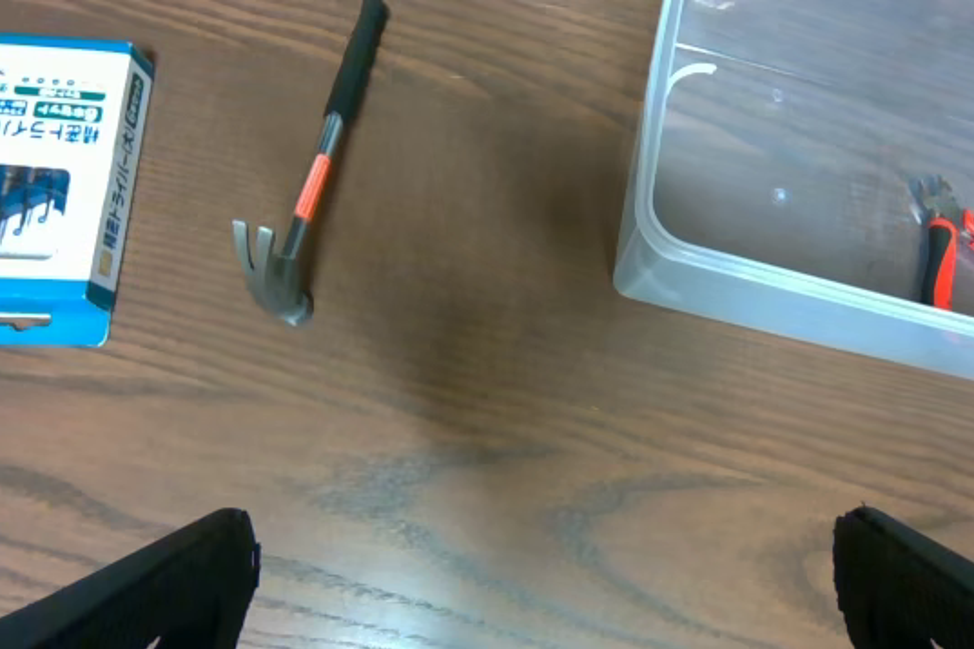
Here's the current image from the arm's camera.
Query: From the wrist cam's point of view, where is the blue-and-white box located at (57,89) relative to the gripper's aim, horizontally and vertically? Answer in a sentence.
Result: In the plane perpendicular to the gripper's axis, the tool must move to align with the blue-and-white box by 23.4 cm to the left and 5.1 cm up.
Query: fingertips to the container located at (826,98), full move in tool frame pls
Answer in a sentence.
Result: Using the gripper's own axes, the move from the fingertips to the container located at (826,98) is 16.7 cm to the right, 4.0 cm up and 30.7 cm forward.
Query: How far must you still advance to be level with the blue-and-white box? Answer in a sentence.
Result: The remaining forward travel before the fingers are even with the blue-and-white box is 22.7 cm.
